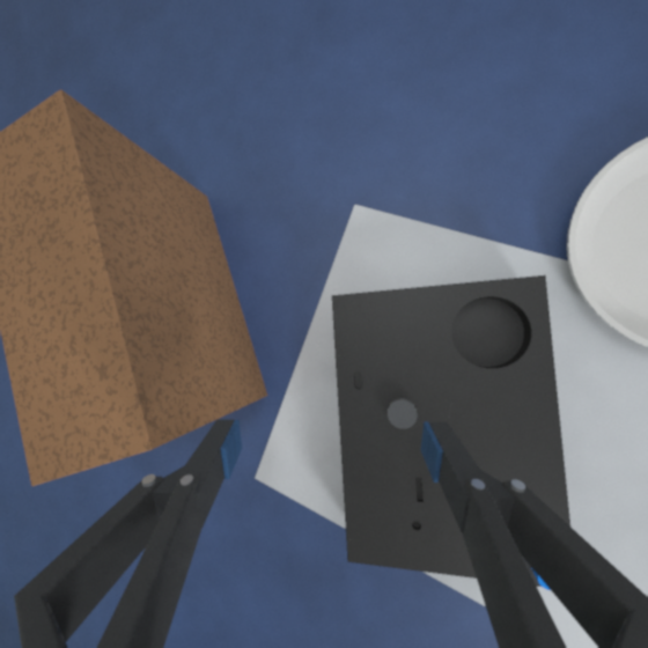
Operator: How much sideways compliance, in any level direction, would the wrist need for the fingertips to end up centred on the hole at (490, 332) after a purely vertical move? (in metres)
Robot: 0.11
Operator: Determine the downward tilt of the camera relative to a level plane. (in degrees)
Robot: 76
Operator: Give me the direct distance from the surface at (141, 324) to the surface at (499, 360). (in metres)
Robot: 0.23
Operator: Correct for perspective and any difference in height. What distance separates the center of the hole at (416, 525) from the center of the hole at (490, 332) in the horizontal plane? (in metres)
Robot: 0.14
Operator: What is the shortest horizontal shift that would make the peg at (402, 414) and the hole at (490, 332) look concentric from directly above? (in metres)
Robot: 0.08
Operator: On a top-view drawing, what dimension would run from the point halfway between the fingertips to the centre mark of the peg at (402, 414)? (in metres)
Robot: 0.04
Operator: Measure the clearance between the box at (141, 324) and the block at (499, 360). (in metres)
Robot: 0.07
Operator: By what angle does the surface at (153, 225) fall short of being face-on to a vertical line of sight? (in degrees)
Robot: 90
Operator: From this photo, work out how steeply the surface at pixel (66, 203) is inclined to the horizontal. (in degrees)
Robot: 0
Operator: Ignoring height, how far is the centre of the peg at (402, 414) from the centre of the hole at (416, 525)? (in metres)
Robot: 0.08
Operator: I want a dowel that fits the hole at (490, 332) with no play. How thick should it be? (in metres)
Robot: 0.05
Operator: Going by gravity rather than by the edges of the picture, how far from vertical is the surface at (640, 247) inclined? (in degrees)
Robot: 90
